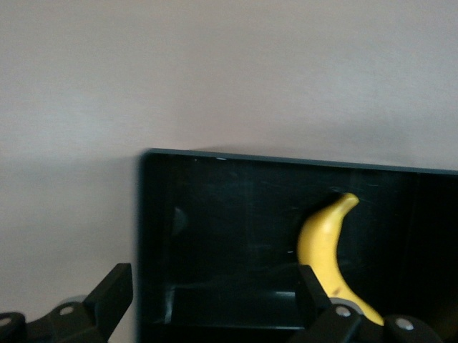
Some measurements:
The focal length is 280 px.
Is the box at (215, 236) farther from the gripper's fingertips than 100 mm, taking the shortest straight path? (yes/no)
Yes
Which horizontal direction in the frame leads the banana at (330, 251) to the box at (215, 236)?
left
